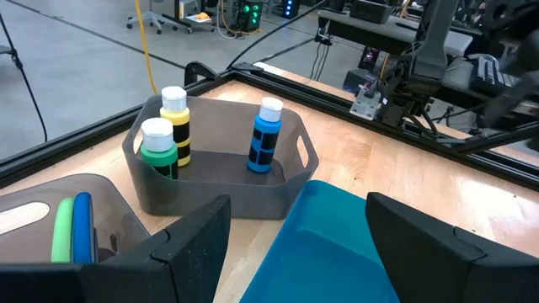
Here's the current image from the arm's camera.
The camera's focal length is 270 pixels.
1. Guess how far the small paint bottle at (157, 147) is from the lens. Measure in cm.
About 25 centimetres from the camera.
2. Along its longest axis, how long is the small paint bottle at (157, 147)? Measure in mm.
Probably 52 millimetres.
